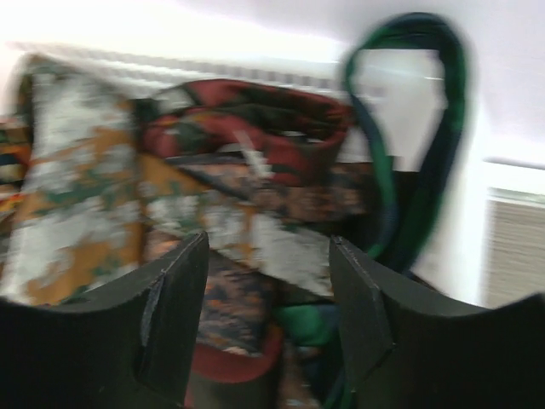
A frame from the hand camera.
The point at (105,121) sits 20.5cm from the camera.
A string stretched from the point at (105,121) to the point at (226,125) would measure 7.7cm.
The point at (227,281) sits 18.9cm from the camera.
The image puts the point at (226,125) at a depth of 19.6cm.
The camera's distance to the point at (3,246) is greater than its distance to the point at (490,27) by 6.1cm.
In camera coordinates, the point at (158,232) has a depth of 20.2cm.
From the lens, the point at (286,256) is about 18.8cm away.
